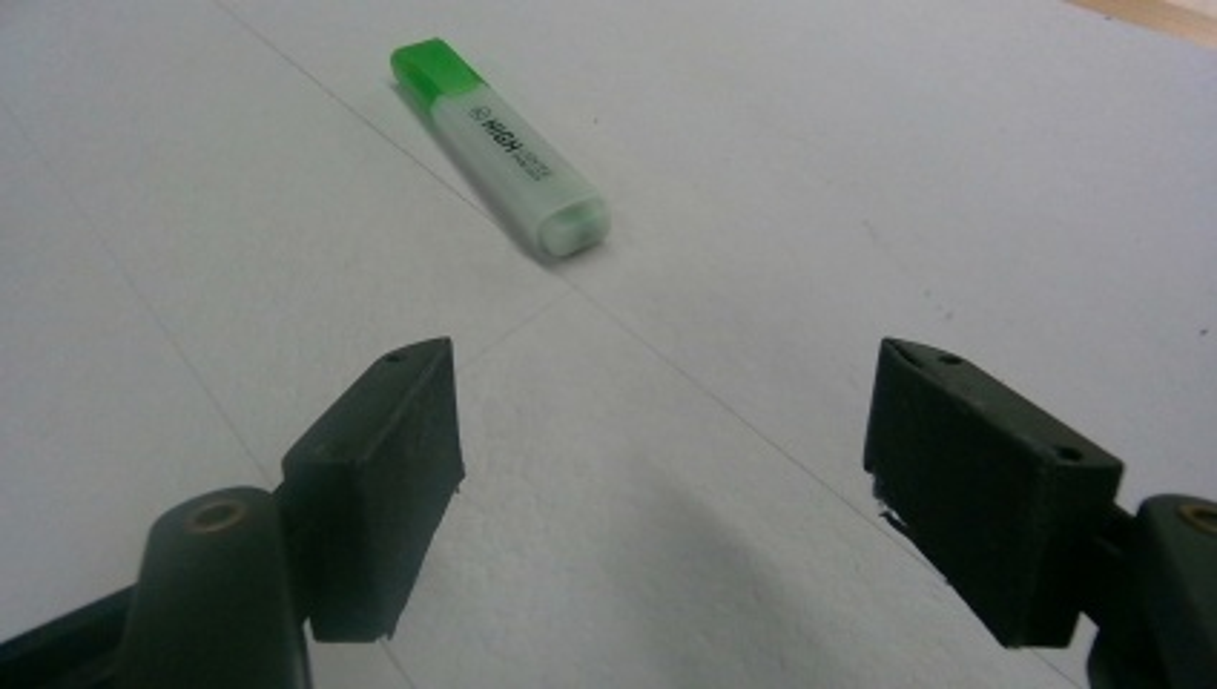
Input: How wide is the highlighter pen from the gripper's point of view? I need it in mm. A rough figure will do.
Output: About 24 millimetres
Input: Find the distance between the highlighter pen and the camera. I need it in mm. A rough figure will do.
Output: About 187 millimetres
